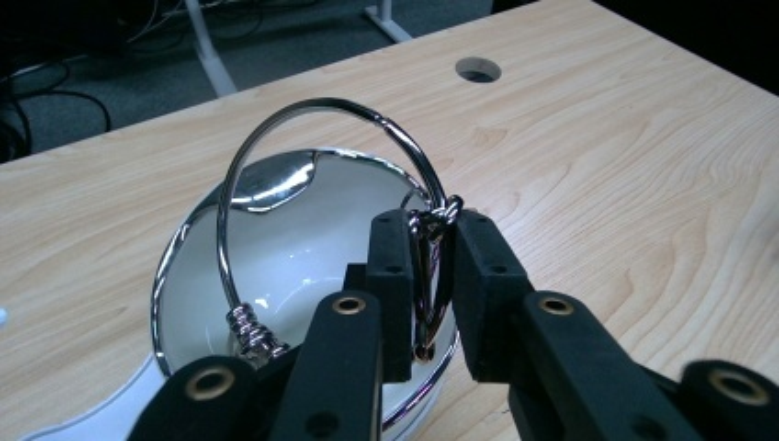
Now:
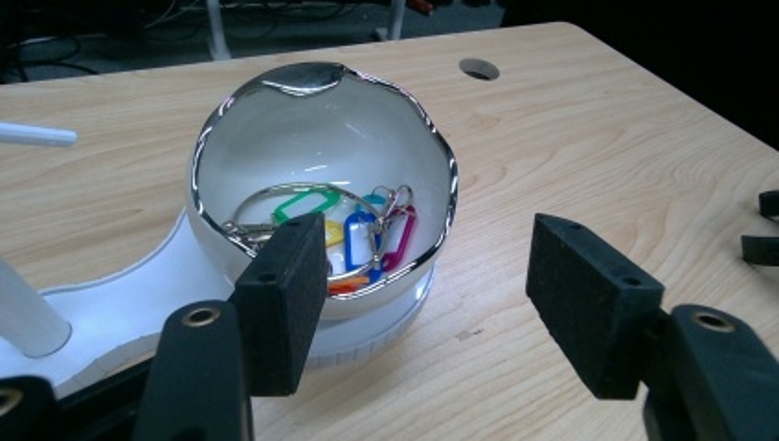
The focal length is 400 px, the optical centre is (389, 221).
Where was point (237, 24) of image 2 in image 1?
[223, 24]
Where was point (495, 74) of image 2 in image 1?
[496, 72]
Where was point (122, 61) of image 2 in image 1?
[112, 80]
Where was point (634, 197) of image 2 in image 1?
[667, 208]
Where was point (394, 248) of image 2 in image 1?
hidden
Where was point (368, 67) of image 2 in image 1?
[355, 87]
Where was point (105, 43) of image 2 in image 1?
[93, 63]
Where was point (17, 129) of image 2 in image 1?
out of view
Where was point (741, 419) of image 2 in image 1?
on the gripper
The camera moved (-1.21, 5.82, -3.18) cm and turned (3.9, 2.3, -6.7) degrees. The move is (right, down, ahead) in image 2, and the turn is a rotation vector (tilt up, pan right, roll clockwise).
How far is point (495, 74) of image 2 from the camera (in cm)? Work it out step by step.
Same point in image 1: (496, 72)
Lens distortion: small
Corrected for the turn = (496, 72) rotated by (-3.9, -2.3, 6.7) degrees = (491, 116)
Parallax in y = 116 - 74 = 42 px
Pixels from centre = 116 - 221 = -105 px
Depth = (focal length · move down - pixels from centre · move ahead) / parallax = (400 · 5.82 - (-105) · (-3.18)) / 42 = (2328 - 333.9) / 42 = 1994.1 / 42 = 47.5 cm
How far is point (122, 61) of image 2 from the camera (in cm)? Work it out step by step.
Same point in image 1: (112, 80)
Lens distortion: small
Corrected for the turn = (112, 80) rotated by (-3.9, -2.3, 6.7) degrees = (112, 74)
Parallax in y = 74 - 61 = 13 px
Pixels from centre = 74 - 221 = -147 px
Depth = (focal length · move down - pixels from centre · move ahead) / parallax = (400 · 5.82 - (-147) · (-3.18)) / 13 = (2328 - 467.46) / 13 = 1860.54 / 13 = 143.1 cm
